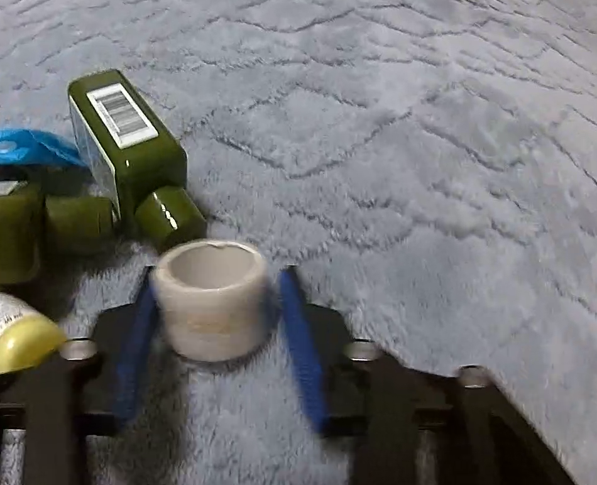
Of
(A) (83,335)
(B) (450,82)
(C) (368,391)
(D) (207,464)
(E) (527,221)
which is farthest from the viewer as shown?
(B) (450,82)

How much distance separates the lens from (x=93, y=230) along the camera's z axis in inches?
4.73

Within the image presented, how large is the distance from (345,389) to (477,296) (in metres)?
0.07

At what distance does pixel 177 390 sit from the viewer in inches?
4.27

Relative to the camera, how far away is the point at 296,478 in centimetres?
9.5

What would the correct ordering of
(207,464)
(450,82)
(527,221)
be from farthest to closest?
1. (450,82)
2. (527,221)
3. (207,464)

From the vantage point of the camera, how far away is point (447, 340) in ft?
0.39

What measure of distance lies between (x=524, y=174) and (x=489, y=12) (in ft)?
0.72

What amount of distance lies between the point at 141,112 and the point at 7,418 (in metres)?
0.11

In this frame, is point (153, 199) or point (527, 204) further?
point (527, 204)

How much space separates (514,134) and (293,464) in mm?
188

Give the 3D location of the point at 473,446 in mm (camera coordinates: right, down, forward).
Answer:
(35, 39, 61)

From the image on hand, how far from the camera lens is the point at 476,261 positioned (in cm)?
13.7

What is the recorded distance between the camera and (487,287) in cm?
13.0

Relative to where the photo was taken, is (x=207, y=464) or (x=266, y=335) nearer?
(x=207, y=464)

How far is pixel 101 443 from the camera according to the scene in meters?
0.10

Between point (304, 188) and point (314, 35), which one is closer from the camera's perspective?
point (304, 188)

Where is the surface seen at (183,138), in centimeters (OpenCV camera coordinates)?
(-5.3, -4.8, 16.9)

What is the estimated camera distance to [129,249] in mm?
137

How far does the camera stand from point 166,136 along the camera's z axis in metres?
0.12

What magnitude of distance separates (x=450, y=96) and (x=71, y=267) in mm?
207

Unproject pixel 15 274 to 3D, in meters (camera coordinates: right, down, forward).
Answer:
(-0.089, 0.014, 0.100)

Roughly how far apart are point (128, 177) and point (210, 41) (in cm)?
15.1
